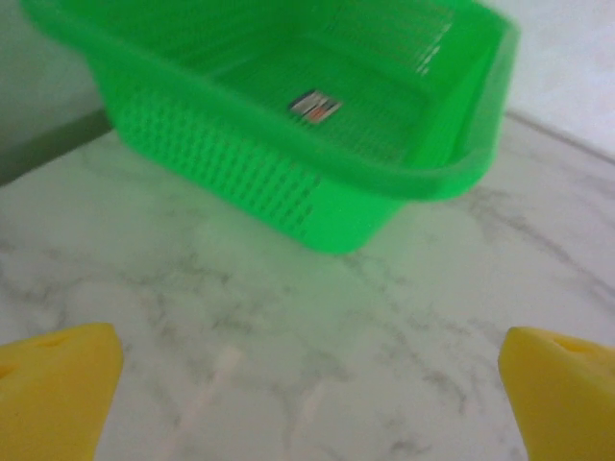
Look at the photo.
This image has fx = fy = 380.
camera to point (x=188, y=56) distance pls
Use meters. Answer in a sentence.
It's about 0.312 metres away.

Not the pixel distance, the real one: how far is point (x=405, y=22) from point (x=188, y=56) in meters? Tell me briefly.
Approximately 0.252 metres.

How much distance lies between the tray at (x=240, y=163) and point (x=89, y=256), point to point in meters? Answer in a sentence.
My estimate is 0.097 metres.

